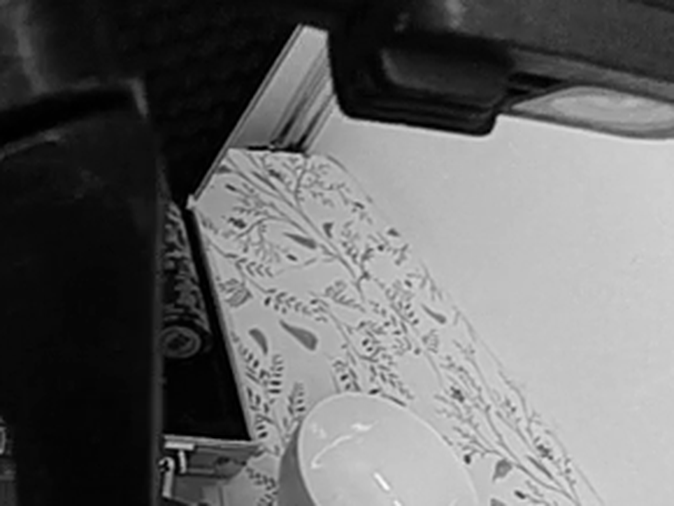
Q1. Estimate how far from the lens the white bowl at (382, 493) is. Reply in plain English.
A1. Its depth is about 17.5 inches.

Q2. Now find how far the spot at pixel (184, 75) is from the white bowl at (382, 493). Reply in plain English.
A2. They're about 11.1 inches apart.

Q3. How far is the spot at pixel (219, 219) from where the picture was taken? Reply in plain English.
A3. I'd estimate 24.5 inches.

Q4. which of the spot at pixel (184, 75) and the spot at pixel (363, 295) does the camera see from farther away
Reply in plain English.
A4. The spot at pixel (363, 295) is the more distant one.

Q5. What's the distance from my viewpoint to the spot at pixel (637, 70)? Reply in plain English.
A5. Roughly 2.8 inches from the viewpoint.

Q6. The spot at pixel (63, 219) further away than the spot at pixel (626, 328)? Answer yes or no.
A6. No

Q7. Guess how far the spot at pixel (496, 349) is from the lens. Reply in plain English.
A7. Roughly 27.3 inches.

